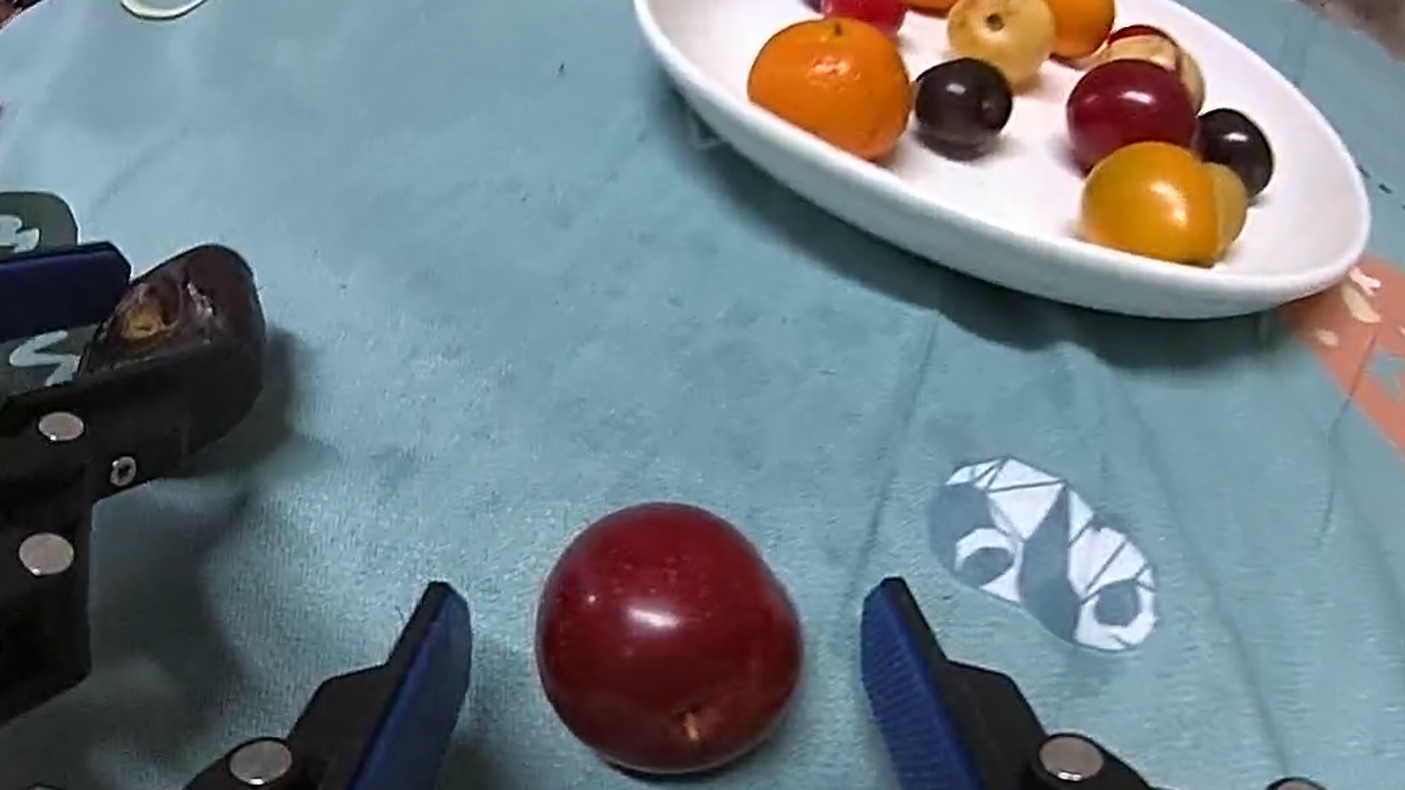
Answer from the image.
Input: When adding a border on one side to centre the tan round fruit at <1001, 25>, which side gets the border, left or right?
Output: Right
Input: If the items were numbered upward starting from the bottom of the picture, which of the tan round fruit at <1001, 25> or the red apple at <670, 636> gets the smaller number?
Output: The red apple
Input: To have a horizontal scan of the image reach the red apple before the tan round fruit at <1001, 25>, should it begin at the left or right edge?
Output: Left
Input: If the camera moved only as far as the red apple is away, would it still fall short of the tan round fruit at <1001, 25>?
Output: Yes
